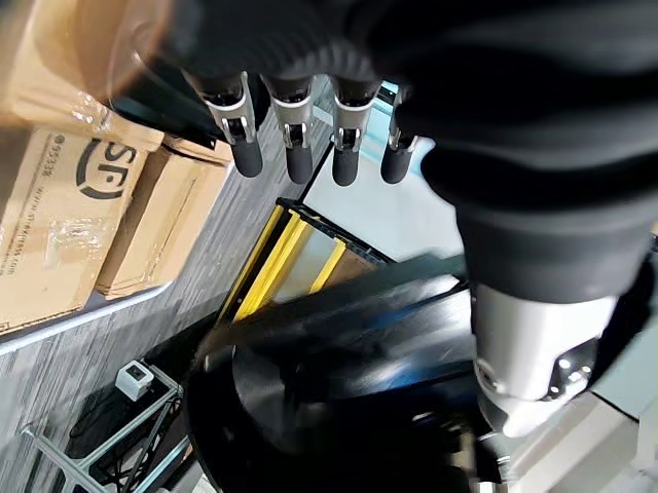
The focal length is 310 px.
What is the depth value of the point at (220, 98), in mm? About 121 millimeters
What is the depth value of the point at (56, 51), in mm? About 233 millimeters
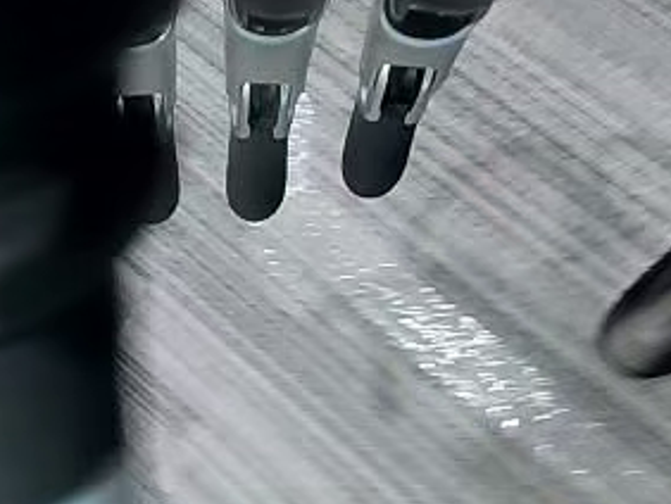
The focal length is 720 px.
What is the depth value of the point at (643, 417), in mm? About 573 millimeters
What is the depth value of the point at (182, 410), in mm? About 639 millimeters
